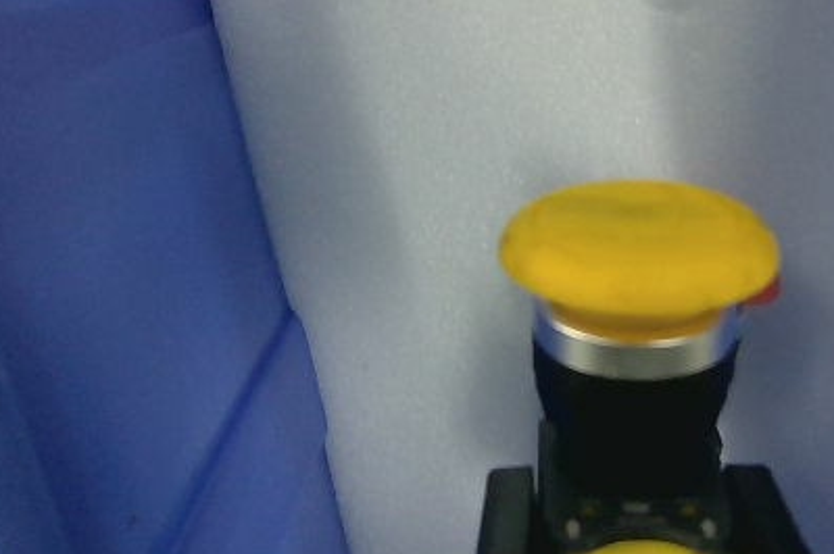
Q1. If the camera had to face away from the yellow button located at (x=632, y=259), which way would it rotate, left or right?
A1. left

Q2. Panning which way, right or left, would bring the blue bin located at (x=105, y=338) through the centre of the view before it exits?
A2. left

